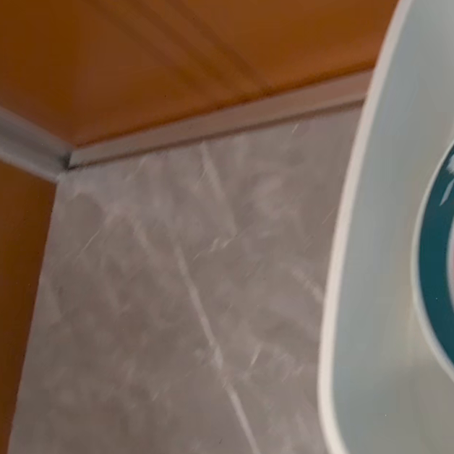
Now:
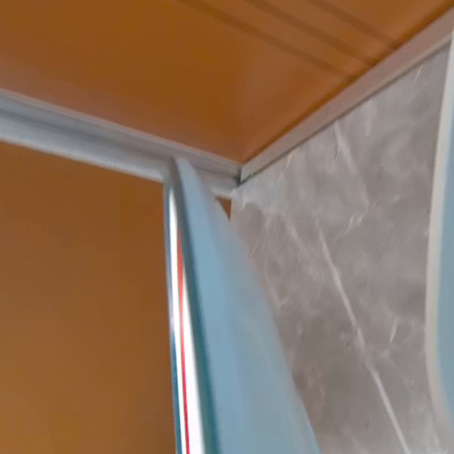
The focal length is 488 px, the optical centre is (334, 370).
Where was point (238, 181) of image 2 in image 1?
[66, 164]
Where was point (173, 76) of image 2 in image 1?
[14, 39]
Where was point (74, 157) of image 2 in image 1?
out of view
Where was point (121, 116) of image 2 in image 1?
out of view
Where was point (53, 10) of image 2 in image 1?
out of view
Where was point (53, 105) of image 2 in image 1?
out of view
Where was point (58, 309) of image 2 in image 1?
out of view
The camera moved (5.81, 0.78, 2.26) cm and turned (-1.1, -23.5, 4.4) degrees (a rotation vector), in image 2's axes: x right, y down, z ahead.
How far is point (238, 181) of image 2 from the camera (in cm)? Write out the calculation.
Match in image 1: (66, 164)
Lens distortion: small, but non-square pixels can throw off triangulation
Depth by eye ≈ 77.9 cm
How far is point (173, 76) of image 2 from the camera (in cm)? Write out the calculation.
Match in image 1: (14, 39)
Lens distortion: small, but non-square pixels can throw off triangulation
Depth by eye ≈ 54.3 cm
